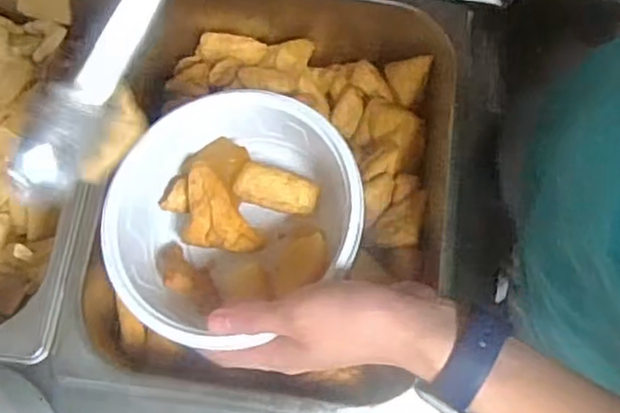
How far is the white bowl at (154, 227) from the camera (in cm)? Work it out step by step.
Opposite edges: (100, 222), (364, 222)
Physical span ≈ 17.9 cm
Apparent span = 364 - 100 = 264 px
Focal length ≈ 710 px
Depth = focal length * physical span / apparent span = 710 * 17.9 / 264 = 48.1 cm
